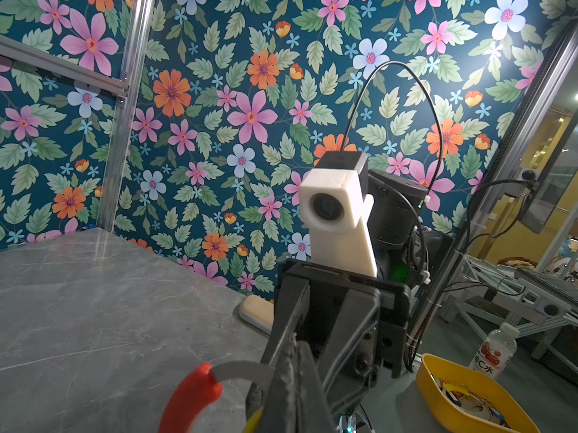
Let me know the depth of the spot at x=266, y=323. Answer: 0.59 metres
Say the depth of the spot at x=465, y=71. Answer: 0.57 metres
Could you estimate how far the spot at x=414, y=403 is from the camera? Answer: 0.55 metres
